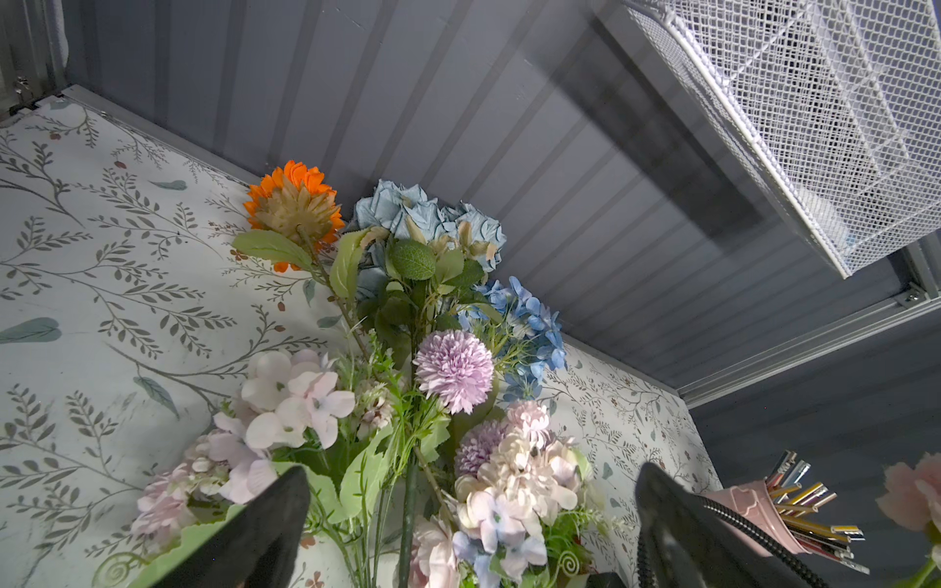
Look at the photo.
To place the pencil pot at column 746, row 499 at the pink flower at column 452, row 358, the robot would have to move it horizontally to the left in the image.
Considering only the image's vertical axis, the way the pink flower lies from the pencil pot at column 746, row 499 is up.
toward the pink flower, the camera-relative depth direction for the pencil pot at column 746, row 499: closer
